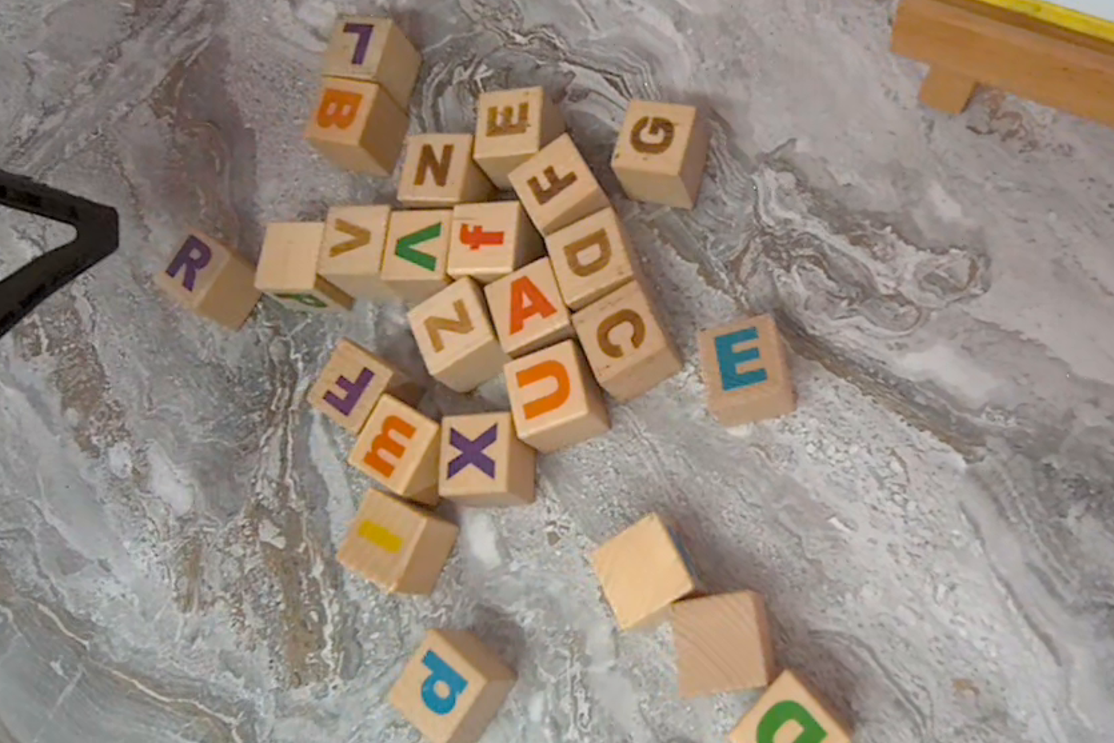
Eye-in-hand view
Operator: What is the distance between the camera and the plain block? Report lengths in cm.
Robot: 30.5
Operator: I'm curious how wide the plain block is. Report lengths in cm.
Robot: 3.3
